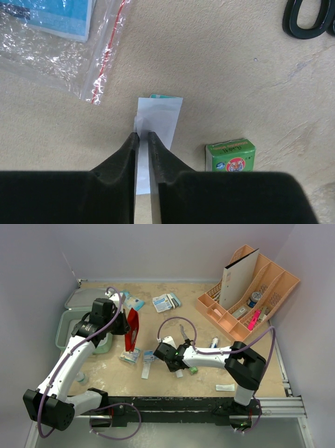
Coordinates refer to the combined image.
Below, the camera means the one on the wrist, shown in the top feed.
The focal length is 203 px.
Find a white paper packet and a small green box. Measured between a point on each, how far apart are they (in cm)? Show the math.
White paper packet: at (159, 119), depth ≈ 14.8 cm
Small green box: at (230, 155), depth ≈ 15.0 cm
Gap across the image ≈ 5.9 cm
Depth gap = 15.0 − 14.8 = 0.2 cm
Total distance = √(gap across the image² + depth gap²) = √(5.9² + 0.2²) = 5.9 cm
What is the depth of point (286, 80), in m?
0.15
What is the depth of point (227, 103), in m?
0.15
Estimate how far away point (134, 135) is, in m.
0.14
